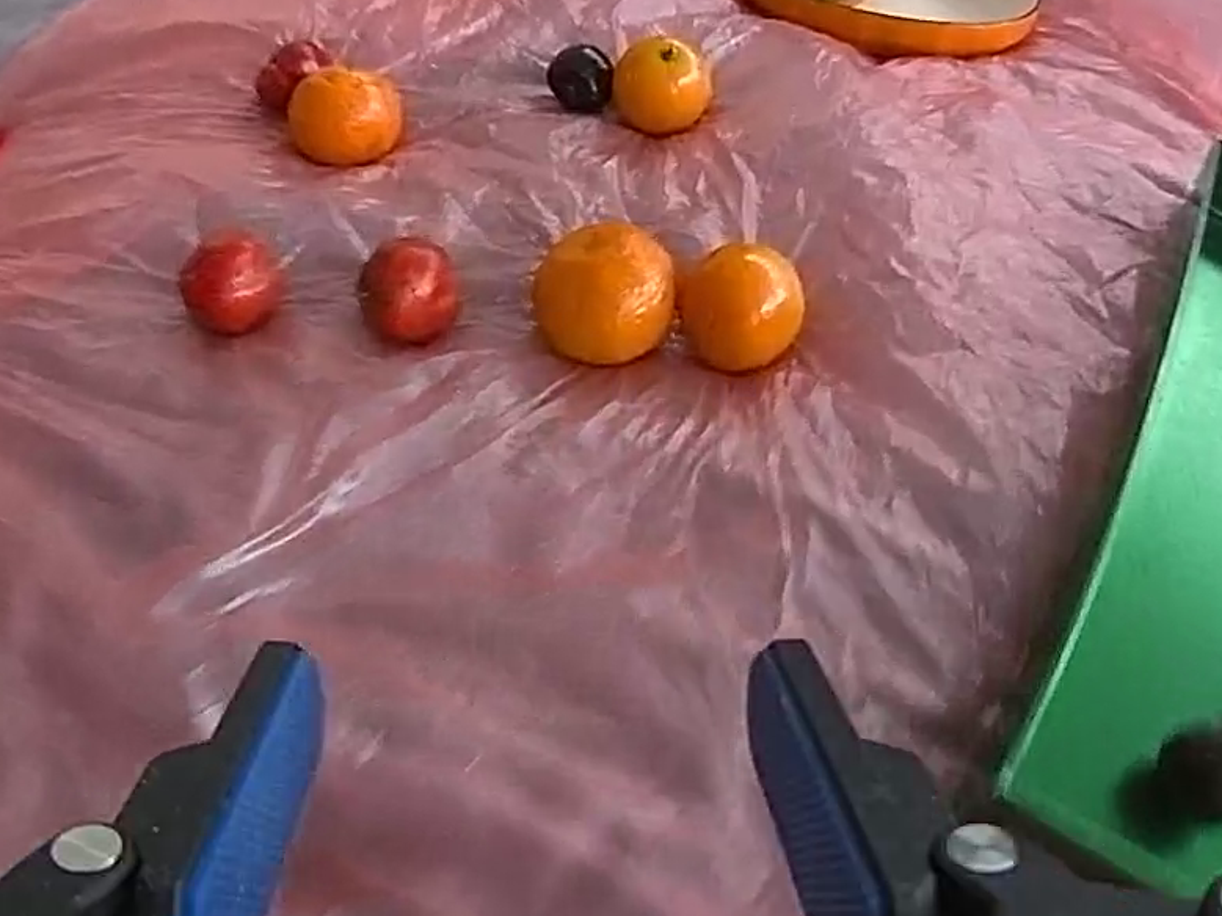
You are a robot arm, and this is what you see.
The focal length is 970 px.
- If this photo were rotated 90 degrees clockwise, would the small orange at (609, 275) be above or below the small red fruit at (226, 283)?
= below
- Starting from the middle of the photo, should the arm slide left or right to avoid the small red fruit at (226, 283)?
= right
